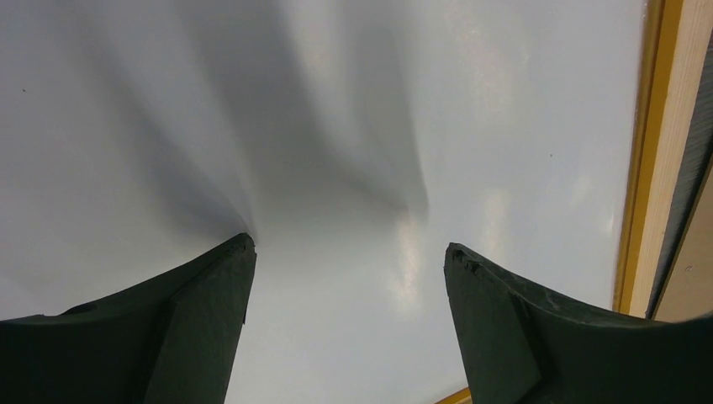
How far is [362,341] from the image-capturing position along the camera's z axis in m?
0.21

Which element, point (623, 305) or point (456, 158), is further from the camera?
point (623, 305)

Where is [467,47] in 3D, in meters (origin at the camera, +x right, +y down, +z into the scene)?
(0.039, -0.054, 0.127)

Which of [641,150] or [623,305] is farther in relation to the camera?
[623,305]

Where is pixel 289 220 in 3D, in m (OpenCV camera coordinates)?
(-0.027, 0.007, 0.149)

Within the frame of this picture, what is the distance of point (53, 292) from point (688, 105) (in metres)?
0.27

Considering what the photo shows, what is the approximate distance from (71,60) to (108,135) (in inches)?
0.91

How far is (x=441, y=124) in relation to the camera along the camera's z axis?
142 mm

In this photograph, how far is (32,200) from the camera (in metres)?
0.12

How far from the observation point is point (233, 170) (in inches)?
5.16

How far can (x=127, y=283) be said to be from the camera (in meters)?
0.15

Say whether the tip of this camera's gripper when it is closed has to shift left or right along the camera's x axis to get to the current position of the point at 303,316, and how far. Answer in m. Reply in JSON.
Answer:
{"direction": "left", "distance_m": 0.024}

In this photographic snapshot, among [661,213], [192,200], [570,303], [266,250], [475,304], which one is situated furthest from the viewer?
[661,213]

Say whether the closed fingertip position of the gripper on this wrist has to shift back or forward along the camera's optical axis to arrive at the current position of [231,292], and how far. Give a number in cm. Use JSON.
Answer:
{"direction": "back", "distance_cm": 2.9}

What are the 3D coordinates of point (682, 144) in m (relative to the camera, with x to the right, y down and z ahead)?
(0.146, -0.026, 0.161)

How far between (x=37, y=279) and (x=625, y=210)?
0.28 meters

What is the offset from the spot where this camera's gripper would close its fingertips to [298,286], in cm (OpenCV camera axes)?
(-2.4, 2.1, 2.3)

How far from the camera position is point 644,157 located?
169 millimetres

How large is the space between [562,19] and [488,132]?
0.05 metres

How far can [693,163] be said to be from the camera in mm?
199

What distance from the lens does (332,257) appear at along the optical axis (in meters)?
0.17

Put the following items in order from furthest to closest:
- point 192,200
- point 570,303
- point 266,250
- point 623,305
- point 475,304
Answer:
point 623,305 > point 266,250 > point 192,200 > point 475,304 > point 570,303

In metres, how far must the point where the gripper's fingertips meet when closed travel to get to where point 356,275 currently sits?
0.03

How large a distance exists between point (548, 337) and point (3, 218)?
6.48 inches

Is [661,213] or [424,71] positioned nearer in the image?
[424,71]

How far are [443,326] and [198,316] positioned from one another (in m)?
0.17

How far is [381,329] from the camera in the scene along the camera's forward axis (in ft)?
0.68
